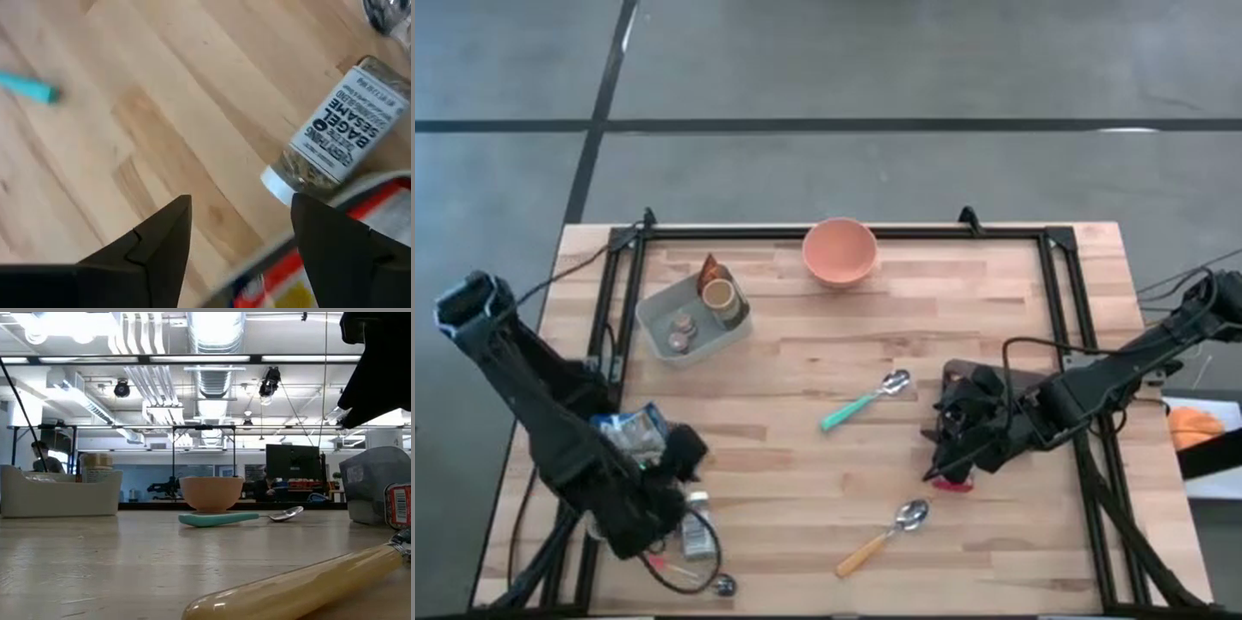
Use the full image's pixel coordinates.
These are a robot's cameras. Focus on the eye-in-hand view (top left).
the spice jar @ (342, 130) side-to-side offset from the fingertips (cm): right: 6.9
end effector approach distance the spice jar @ (342, 130) (cm): 7.4
